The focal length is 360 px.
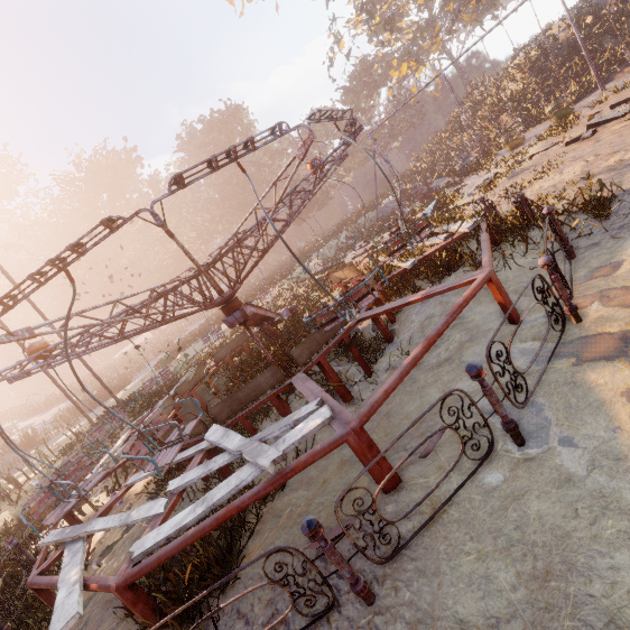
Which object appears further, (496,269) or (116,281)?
(116,281)

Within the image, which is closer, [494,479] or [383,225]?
[494,479]

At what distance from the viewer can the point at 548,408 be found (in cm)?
370

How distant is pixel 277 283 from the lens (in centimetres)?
2703

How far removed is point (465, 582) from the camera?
9.16ft

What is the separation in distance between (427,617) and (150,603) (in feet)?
10.6

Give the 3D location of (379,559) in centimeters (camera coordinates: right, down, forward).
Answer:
(60, 227, 338)

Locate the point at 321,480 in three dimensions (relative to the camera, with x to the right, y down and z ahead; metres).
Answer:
(0.09, 2.55, 5.59)

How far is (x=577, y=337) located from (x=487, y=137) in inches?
1158

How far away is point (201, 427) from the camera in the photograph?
6.61 metres

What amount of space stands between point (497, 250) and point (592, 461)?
5.49 metres

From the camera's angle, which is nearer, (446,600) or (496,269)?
(446,600)

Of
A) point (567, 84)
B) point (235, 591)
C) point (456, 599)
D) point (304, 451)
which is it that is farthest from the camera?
point (567, 84)

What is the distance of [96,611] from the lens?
5.53 meters

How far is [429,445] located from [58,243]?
70.6 metres

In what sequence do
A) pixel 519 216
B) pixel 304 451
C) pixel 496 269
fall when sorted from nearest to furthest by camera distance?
pixel 304 451, pixel 496 269, pixel 519 216

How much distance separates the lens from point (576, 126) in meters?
15.4

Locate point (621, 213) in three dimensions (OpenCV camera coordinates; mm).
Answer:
(5091, -1691, 5909)

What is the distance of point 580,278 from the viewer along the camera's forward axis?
5330 mm

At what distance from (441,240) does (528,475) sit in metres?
5.99

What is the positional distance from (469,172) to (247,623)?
26.2 meters

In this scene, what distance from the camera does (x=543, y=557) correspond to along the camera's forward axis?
2620 mm

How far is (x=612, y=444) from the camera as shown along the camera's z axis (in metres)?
3.01
